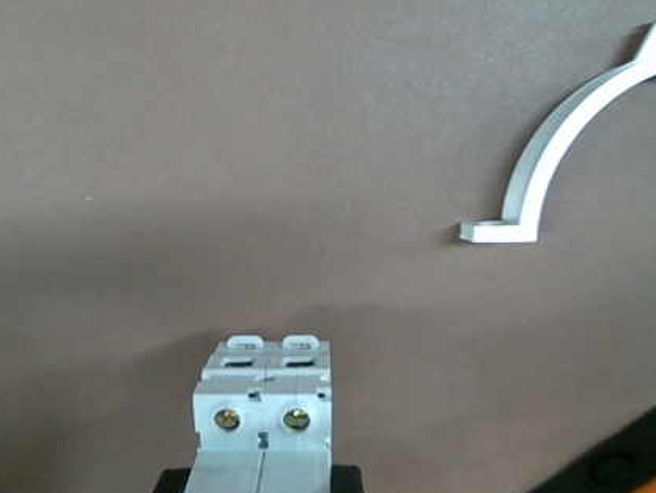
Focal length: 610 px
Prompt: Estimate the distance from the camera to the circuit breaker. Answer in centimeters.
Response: 15.3 cm

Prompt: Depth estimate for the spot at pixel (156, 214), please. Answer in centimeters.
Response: 21.9 cm

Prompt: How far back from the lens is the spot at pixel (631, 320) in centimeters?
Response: 23.2 cm

